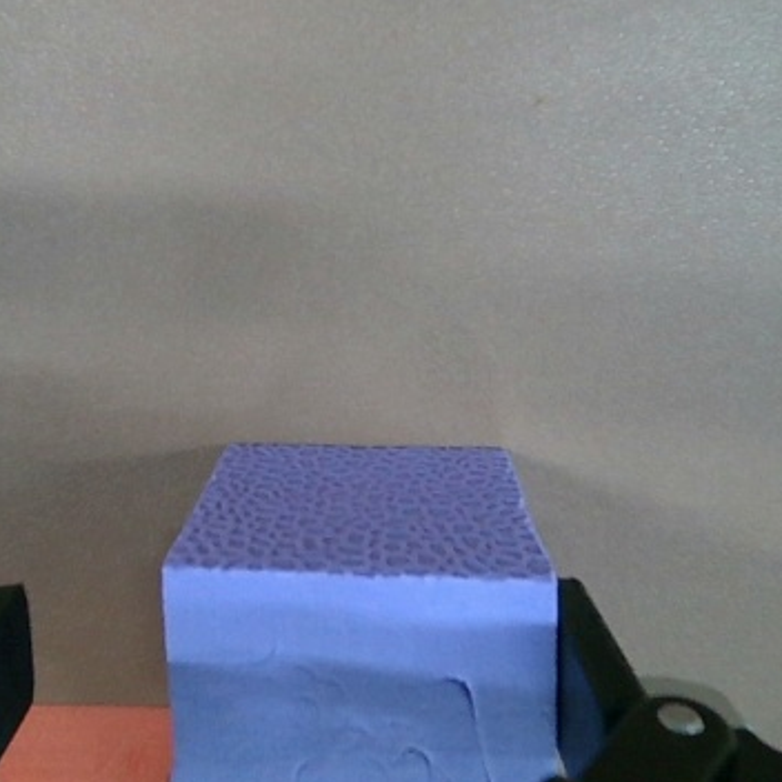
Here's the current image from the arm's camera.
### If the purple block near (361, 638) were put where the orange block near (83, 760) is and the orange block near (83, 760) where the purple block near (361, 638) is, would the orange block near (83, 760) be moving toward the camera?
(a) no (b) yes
b

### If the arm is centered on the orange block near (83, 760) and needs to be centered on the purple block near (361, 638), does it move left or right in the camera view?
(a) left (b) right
b

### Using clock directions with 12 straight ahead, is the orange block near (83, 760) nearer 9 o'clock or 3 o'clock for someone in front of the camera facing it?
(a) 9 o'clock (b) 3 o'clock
b

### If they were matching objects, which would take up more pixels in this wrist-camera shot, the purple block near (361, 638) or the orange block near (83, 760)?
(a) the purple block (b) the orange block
a

